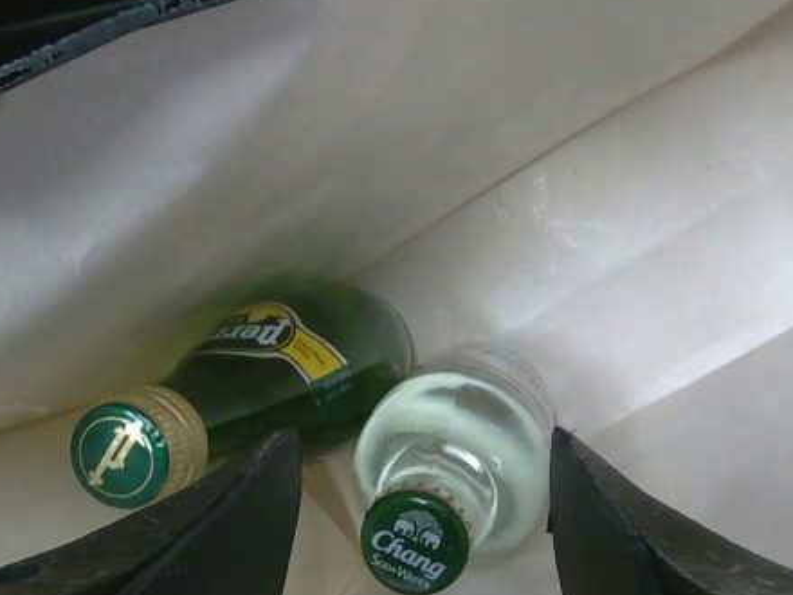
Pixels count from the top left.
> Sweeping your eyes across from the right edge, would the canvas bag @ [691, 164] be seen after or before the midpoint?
before
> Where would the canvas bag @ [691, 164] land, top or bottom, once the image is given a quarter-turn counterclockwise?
top
